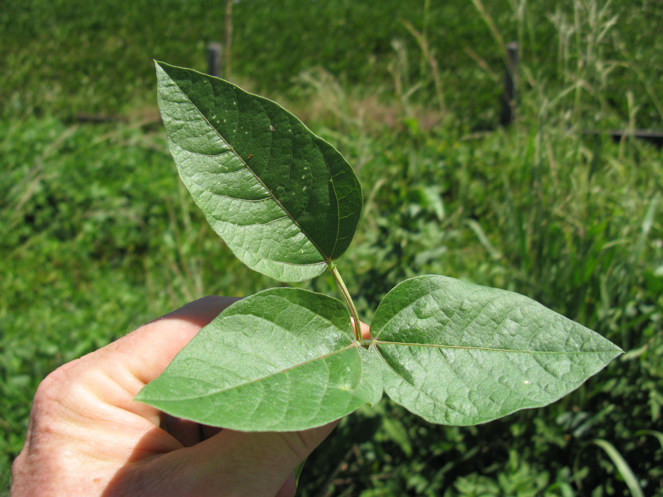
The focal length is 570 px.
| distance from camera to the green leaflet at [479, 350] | 22 centimetres |
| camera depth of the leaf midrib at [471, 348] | 23 centimetres |
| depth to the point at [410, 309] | 24 centimetres |
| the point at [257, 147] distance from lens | 23 centimetres |
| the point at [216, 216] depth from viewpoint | 23 centimetres |
